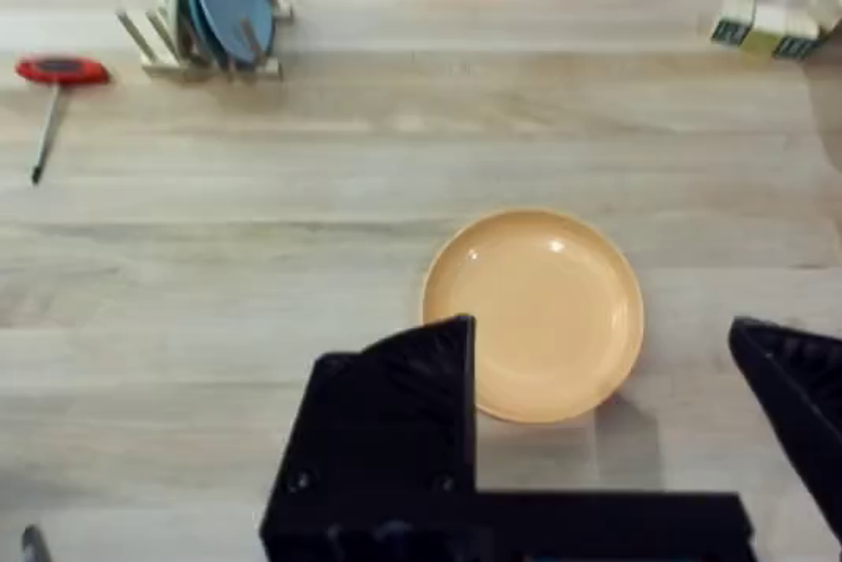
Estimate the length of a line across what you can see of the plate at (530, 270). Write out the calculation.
Real size ≈ 17.5 cm
Opposite edges: (480, 219), (596, 404)
Size in pixels = sqrt((596 - 480)^2 + (404 - 219)^2) = 218 px
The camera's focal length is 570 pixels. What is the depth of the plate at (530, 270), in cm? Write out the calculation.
Distance from the camera = focal length * real size / size in pixels = 570 * 17.5 / 218 = 45.8 cm
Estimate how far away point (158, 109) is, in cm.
53.4
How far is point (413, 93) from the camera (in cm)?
54.5
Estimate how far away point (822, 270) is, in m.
0.493
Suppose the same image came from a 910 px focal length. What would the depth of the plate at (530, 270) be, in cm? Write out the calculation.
Distance from the camera = focal length * real size / size in pixels = 910 * 17.5 / 218 = 73.1 cm
